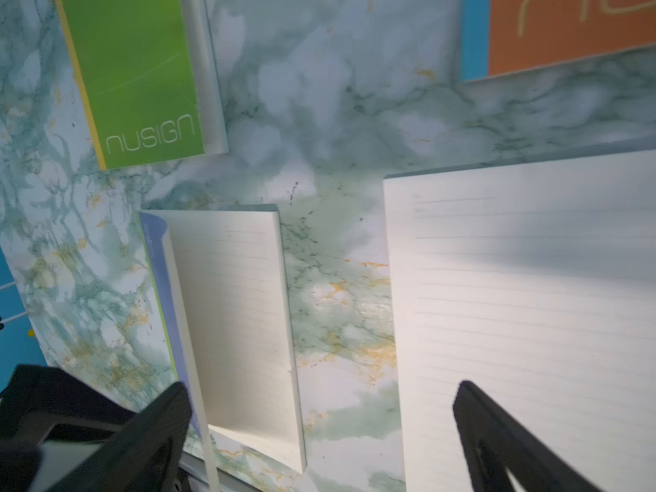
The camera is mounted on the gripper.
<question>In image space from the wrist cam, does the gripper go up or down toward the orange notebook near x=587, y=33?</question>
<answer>up</answer>
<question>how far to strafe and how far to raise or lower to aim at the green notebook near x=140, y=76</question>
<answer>left: 12.2 centimetres / up: 9.8 centimetres</answer>
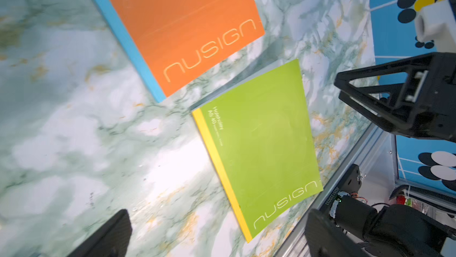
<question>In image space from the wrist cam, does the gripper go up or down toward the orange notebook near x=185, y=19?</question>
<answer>up</answer>
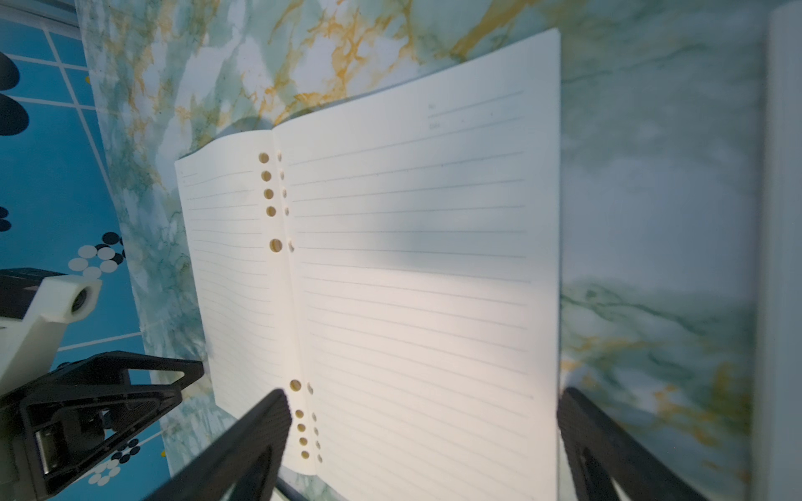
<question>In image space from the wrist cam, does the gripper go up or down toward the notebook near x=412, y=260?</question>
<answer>up</answer>
